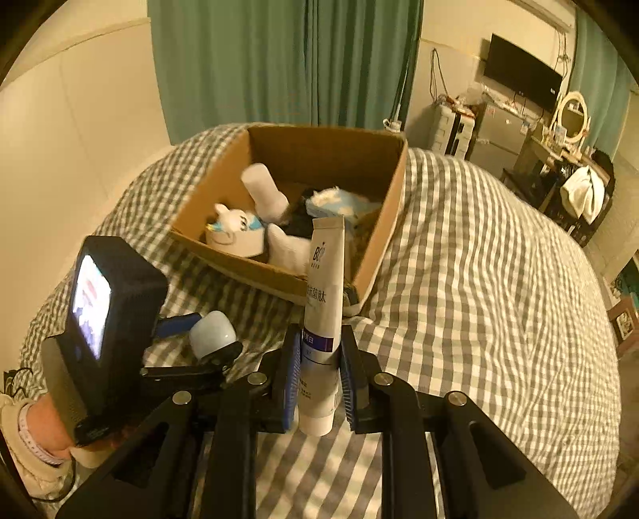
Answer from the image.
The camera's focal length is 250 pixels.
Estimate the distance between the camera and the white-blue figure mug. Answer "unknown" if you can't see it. About 264 millimetres.
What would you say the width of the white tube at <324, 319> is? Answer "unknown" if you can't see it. About 17 millimetres.
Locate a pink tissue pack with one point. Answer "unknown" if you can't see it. unknown
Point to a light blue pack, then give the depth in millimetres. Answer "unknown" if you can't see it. <339, 202>, 259 millimetres
